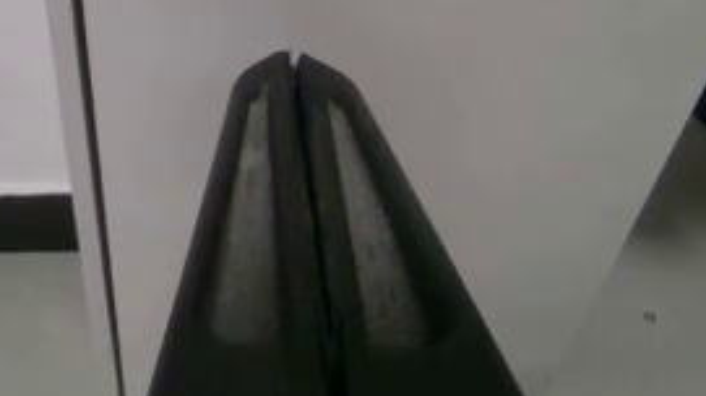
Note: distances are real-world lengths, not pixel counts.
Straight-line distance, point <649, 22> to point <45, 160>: 505mm.
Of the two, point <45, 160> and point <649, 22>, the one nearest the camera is point <649, 22>.
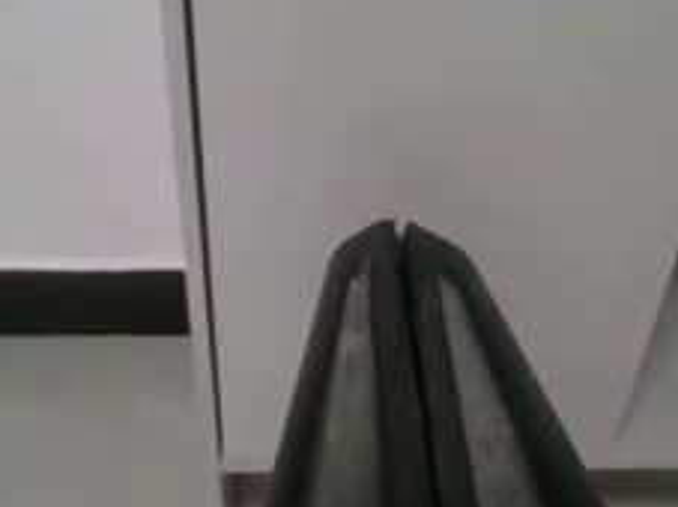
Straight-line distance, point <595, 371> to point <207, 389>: 218mm.
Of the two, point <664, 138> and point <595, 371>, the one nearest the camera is point <664, 138>.
